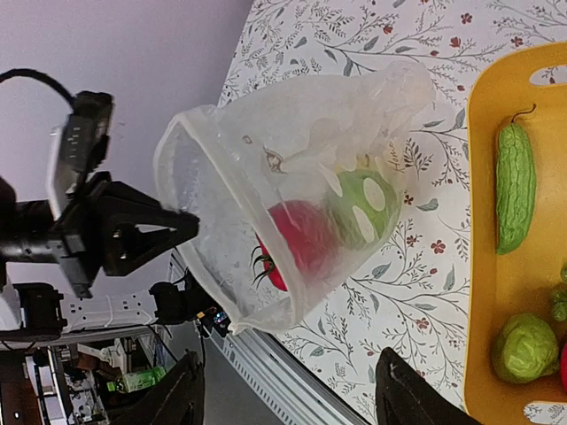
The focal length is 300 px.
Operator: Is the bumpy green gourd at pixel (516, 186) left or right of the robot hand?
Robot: right
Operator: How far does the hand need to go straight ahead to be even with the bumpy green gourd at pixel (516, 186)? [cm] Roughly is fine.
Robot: 15 cm
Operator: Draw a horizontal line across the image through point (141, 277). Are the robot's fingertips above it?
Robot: no
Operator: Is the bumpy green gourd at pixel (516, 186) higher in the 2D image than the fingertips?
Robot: yes
